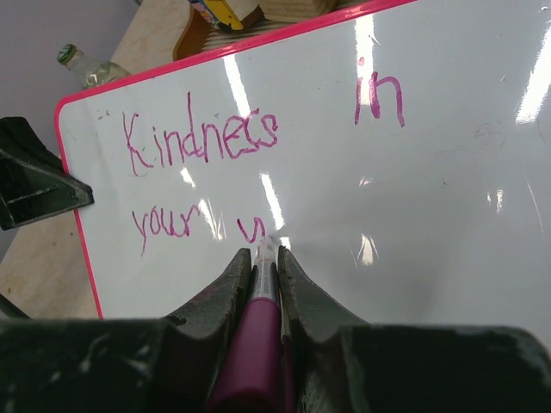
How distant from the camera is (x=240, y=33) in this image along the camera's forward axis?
520 millimetres

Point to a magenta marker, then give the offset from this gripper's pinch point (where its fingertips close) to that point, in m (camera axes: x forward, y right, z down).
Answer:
(258,335), offset (-0.072, 0.000, 0.009)

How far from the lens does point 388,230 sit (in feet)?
0.588

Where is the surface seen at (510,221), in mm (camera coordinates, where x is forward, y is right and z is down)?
(151, 106, 5)

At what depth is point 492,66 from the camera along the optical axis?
143 mm

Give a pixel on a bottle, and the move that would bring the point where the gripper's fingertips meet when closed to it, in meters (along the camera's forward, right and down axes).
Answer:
(86, 64), offset (0.268, -0.232, -0.201)

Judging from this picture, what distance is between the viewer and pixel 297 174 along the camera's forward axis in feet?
0.656

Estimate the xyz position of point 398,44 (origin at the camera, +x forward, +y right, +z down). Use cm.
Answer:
(15.9, 5.9, -7.9)

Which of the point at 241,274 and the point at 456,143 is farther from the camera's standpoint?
the point at 456,143

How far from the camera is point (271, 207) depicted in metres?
0.214

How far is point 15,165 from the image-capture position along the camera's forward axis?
1.004 feet

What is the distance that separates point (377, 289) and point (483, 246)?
0.058 metres

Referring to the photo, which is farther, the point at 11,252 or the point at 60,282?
the point at 11,252

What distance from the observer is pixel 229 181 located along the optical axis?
0.226 metres

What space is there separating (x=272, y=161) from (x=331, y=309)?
13.5 cm

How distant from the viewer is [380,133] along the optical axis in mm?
172

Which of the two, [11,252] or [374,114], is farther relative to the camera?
[11,252]

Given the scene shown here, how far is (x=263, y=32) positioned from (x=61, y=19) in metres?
0.486

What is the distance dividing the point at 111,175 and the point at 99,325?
283 millimetres
